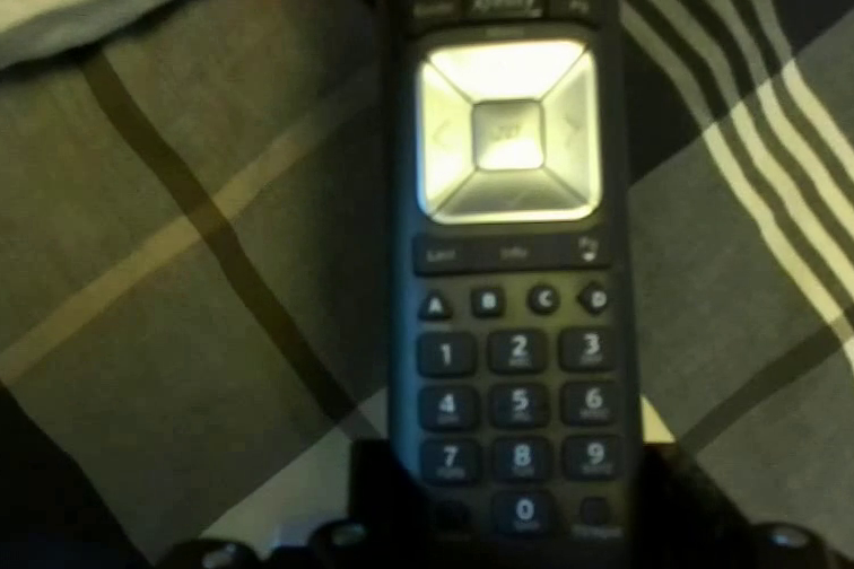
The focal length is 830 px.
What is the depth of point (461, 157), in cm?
15.2
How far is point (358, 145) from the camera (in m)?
0.251
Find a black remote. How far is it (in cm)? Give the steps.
Pixel: (516, 438)
Edges: (393, 324), (631, 309)
Size in pixels = √((631 − 393)² + (324 − 309)²) = 238 px
Real size ≈ 4.3 cm
Depth = focal length × real size / size in pixels = 830 × 4.3 / 238 = 15.0 cm
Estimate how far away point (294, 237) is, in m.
0.253
